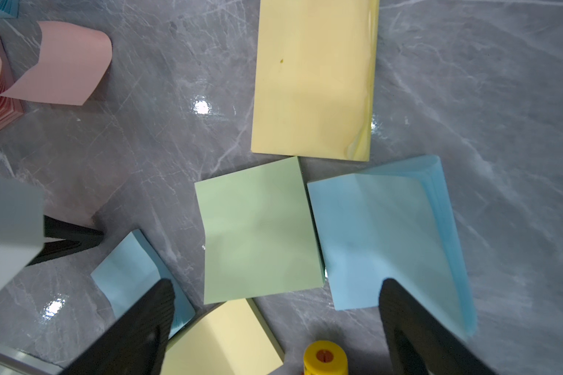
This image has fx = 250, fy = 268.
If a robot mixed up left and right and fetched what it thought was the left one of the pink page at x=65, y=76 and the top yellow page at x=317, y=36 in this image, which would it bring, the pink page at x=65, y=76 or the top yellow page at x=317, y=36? the top yellow page
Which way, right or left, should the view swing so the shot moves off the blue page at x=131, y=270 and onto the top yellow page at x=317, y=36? right
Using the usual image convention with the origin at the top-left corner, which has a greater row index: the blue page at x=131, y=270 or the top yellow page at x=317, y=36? the blue page
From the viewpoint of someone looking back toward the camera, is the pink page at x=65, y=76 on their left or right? right
